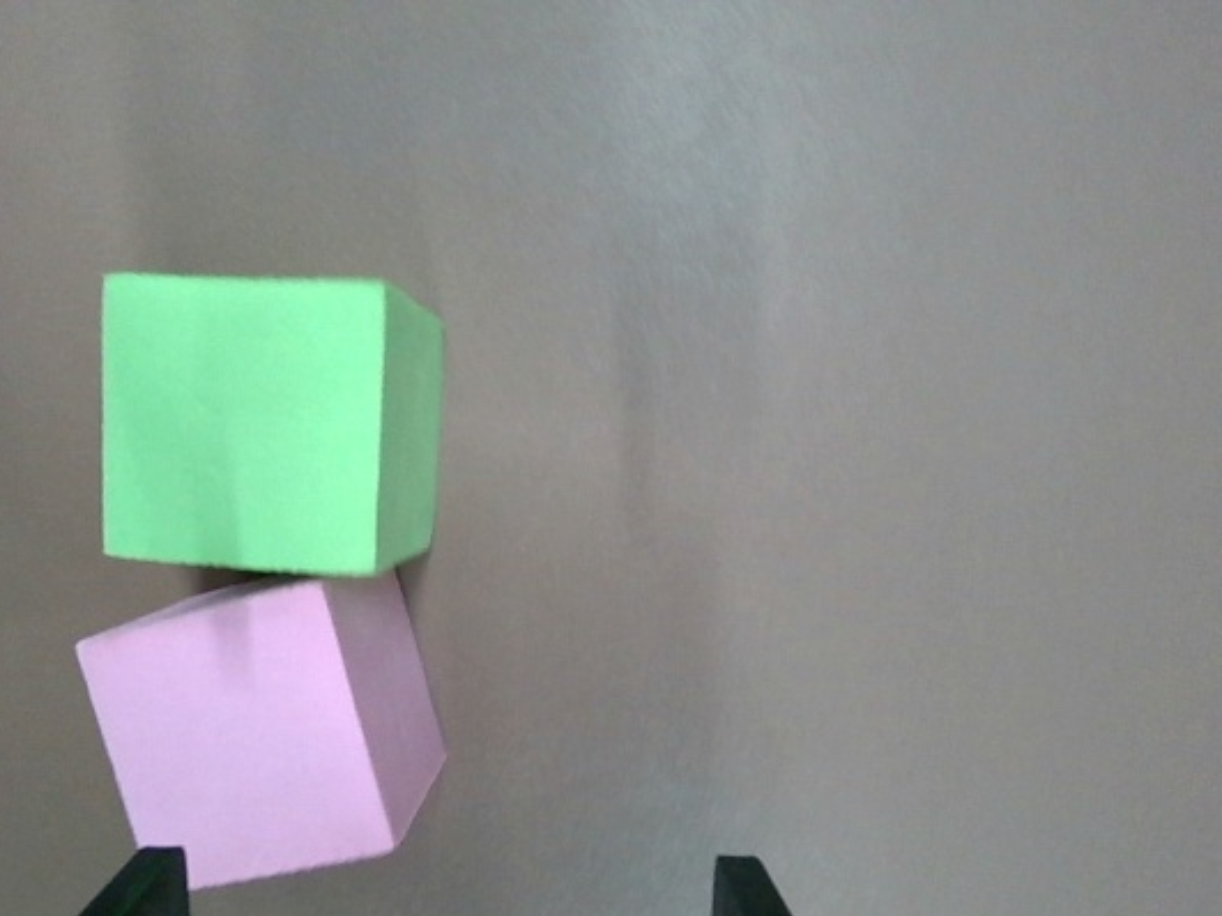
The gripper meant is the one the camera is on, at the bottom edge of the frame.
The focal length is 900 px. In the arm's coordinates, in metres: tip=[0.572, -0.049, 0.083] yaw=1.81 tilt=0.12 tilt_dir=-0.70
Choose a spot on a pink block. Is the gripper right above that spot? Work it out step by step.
Pink block: at (261, 733)
Where the gripper would land: (503, 731)
Error right in the image ≈ -0.048 m
Error up in the image ≈ 0.020 m
Image right, in the arm's axes = (cos(yaw), sin(yaw)) = (cos(1.81), sin(1.81)) = (-0.237, 0.972)
Image up, in the arm's axes = (-sin(yaw), cos(yaw)) = (-0.972, -0.237)
Move = error right × image right + error up × image up = -0.048 × (-0.237, 0.972) + 0.020 × (-0.972, -0.237) = (-0.008, -0.051) m
Target = tip + move = (0.572, -0.049) + (-0.008, -0.051) = (0.564, -0.100) m
Distance to move = √((-0.008)² + (-0.051)²) = 0.052 m
Lined up (within 0.02 m)? 0.052 ≥ 0.02, so no
